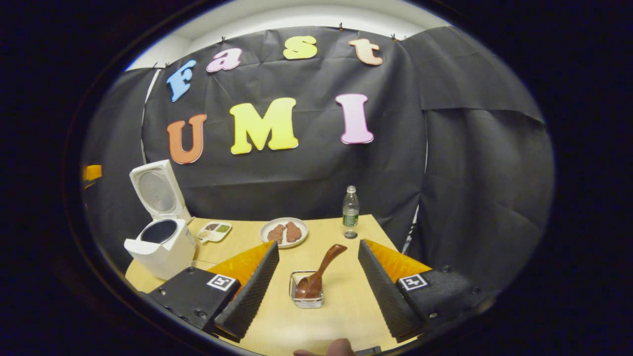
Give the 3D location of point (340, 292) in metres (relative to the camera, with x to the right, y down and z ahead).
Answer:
(0.061, 0.346, 0.327)

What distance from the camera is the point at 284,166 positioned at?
2.625ft

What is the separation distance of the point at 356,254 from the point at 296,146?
62.6 cm

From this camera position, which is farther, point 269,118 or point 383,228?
point 383,228

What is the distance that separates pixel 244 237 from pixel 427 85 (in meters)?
1.402

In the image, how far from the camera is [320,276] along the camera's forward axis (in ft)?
0.985

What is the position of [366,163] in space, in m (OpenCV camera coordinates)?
(0.263, -0.106, 0.826)

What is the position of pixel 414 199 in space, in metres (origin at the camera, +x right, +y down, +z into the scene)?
(0.630, 0.132, 0.896)

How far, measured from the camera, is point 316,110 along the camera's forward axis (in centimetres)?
75.7

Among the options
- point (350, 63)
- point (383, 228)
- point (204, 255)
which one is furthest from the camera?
point (383, 228)

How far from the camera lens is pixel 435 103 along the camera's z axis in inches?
24.66

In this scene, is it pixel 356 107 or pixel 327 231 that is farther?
pixel 356 107

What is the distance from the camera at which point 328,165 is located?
0.808 m

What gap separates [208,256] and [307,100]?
958mm

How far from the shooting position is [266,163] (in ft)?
2.597

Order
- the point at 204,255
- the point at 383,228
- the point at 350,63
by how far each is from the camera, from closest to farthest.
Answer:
the point at 204,255, the point at 350,63, the point at 383,228

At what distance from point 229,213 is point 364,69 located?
1.279 m

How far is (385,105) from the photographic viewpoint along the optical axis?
75.9cm

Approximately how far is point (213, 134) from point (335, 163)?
0.706 metres

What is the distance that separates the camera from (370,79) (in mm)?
711

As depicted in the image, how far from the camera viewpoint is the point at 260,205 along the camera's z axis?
828 millimetres

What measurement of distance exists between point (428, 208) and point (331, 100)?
3.040 ft

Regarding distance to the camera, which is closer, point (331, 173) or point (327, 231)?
point (327, 231)
